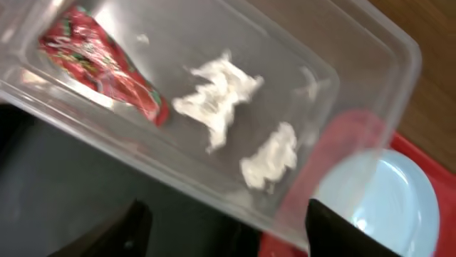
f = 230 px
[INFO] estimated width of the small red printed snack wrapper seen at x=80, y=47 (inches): 1.8
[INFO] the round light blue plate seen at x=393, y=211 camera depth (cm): 29.8
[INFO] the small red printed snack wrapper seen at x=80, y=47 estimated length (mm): 135
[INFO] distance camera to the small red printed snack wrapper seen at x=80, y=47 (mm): 221
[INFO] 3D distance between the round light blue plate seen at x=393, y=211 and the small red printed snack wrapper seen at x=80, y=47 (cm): 41.1
